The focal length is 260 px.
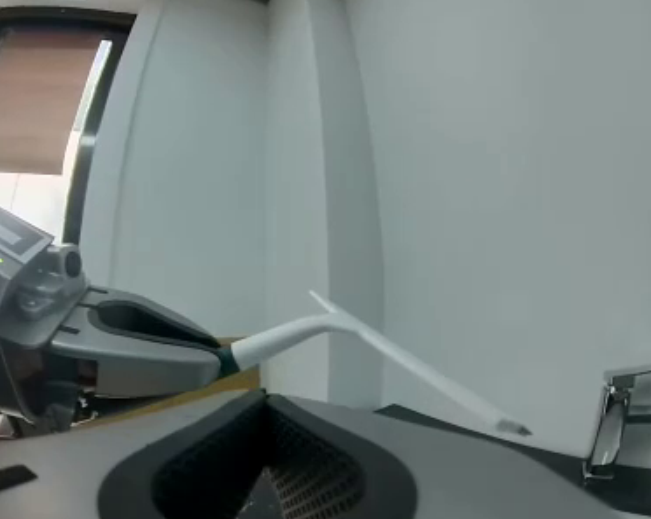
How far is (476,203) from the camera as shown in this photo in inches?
21.64

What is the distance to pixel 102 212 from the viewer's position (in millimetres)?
598

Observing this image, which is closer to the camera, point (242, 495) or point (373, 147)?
point (242, 495)

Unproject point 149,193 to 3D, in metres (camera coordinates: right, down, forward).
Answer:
(-0.539, -0.212, 0.695)

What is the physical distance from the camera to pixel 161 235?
708mm

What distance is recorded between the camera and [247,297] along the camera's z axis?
2.786ft

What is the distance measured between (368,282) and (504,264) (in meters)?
0.329

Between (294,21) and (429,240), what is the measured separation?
3.092 ft

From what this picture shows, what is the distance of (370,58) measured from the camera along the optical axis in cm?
77.1

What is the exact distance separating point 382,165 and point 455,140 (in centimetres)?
22.6

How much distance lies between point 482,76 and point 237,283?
883 millimetres

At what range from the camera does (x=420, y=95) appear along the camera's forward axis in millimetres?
640

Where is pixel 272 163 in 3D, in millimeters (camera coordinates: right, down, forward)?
(-182, -344, 894)

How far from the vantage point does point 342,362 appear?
638 millimetres

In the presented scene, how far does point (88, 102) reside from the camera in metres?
0.762

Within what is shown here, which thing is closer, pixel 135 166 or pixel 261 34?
pixel 135 166

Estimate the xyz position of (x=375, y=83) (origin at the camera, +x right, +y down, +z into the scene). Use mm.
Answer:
(174, -558, 761)

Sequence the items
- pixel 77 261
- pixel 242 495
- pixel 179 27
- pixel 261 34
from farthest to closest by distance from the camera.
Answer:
pixel 261 34 → pixel 179 27 → pixel 77 261 → pixel 242 495

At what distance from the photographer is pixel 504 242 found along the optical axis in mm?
502

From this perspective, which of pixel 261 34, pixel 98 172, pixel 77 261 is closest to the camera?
pixel 77 261

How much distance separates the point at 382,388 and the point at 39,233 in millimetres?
793

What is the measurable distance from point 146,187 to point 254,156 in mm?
402
